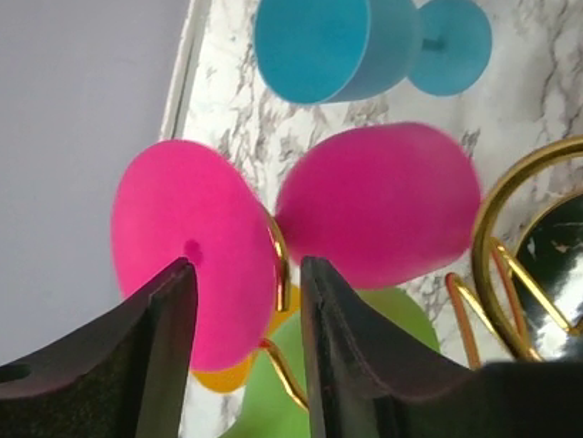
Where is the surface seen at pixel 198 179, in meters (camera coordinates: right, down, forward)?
(-0.028, -0.012, 0.168)

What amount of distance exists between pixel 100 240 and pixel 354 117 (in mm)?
393

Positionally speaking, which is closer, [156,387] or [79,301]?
[156,387]

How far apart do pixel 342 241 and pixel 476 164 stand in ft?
0.83

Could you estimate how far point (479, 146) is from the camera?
0.42m

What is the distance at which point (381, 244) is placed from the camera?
0.725ft

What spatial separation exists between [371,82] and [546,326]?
216 mm

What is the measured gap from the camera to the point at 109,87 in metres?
0.61

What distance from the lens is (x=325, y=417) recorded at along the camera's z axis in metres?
0.08

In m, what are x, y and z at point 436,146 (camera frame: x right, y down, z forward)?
(0.067, -0.034, 0.260)

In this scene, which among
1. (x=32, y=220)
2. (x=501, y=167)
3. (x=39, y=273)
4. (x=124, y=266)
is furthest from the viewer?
(x=39, y=273)

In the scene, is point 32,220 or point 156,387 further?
point 32,220

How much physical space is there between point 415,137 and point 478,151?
18.8cm

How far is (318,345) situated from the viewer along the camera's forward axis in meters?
0.10

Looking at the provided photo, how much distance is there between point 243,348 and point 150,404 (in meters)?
0.08

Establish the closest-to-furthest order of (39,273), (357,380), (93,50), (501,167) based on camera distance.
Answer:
1. (357,380)
2. (501,167)
3. (93,50)
4. (39,273)

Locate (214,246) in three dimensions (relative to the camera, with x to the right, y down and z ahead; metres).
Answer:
(-0.023, 0.008, 0.169)

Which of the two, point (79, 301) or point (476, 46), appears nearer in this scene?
point (476, 46)

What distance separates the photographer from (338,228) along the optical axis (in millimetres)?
214

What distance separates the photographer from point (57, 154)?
1.986 feet

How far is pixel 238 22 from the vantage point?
0.57 m

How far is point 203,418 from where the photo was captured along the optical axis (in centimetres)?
73.1

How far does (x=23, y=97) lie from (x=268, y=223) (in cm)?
48.5
